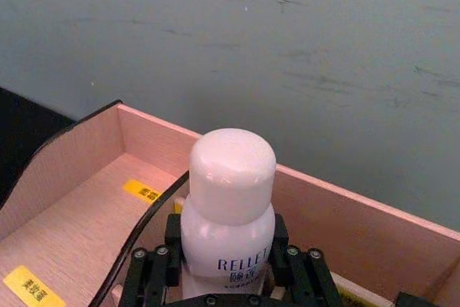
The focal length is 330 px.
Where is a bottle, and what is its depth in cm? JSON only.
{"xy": [227, 219], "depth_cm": 12.6}
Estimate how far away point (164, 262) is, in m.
0.13
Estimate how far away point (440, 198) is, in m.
0.27
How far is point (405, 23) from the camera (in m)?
0.23
